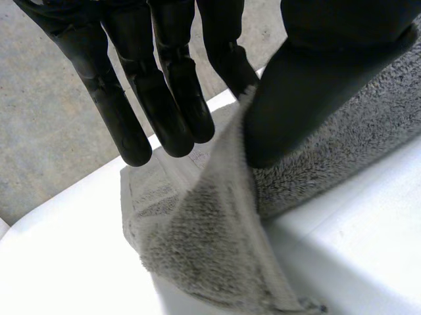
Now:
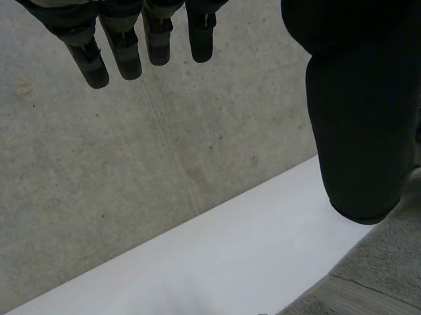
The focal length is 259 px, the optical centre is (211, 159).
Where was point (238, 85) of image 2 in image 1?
out of view
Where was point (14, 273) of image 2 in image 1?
[58, 159]
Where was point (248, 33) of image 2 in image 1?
out of view
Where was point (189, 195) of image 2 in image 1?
[203, 77]
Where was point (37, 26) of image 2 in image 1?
out of view
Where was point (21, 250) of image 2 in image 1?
[57, 139]
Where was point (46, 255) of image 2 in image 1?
[80, 142]
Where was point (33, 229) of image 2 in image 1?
[63, 119]
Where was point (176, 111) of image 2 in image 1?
out of view
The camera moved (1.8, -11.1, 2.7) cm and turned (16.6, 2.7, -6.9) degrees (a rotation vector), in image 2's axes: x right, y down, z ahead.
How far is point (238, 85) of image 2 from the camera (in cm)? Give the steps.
Match in image 1: out of view, so can't triangulate
Estimated depth ≈ 71.9 cm
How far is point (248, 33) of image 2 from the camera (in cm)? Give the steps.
Match in image 1: out of view, so can't triangulate
Estimated depth ≈ 73.3 cm
